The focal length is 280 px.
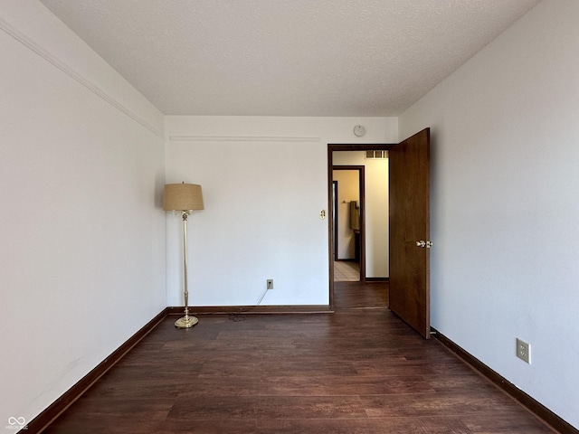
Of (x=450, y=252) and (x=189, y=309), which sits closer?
(x=450, y=252)

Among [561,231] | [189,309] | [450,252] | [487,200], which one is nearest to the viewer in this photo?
[561,231]

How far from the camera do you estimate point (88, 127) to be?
2.01 m

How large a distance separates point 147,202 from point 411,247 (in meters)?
2.84

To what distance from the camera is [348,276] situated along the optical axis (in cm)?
546

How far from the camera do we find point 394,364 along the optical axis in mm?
2252

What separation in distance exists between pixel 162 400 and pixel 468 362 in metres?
2.34

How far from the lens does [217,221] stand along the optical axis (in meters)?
3.47

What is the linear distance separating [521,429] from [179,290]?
130 inches

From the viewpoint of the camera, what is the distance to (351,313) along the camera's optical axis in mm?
3447

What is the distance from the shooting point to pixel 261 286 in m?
3.50

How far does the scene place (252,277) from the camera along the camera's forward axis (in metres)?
3.49

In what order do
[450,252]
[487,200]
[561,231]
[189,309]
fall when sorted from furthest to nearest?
[189,309] → [450,252] → [487,200] → [561,231]

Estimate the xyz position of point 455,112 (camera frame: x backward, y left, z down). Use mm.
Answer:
(-2430, -1457, -917)

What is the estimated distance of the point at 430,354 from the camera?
242 cm

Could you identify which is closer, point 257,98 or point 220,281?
point 257,98

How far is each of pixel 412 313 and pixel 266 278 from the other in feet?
5.62

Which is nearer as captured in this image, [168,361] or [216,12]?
[216,12]

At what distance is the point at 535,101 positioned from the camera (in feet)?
5.50

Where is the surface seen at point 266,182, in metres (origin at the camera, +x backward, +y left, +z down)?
(-3.49, 0.29, -0.44)

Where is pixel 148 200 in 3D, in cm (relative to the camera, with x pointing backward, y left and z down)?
(-297, 151, -18)

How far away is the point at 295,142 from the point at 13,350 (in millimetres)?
3028

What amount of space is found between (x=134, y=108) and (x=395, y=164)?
2.88m
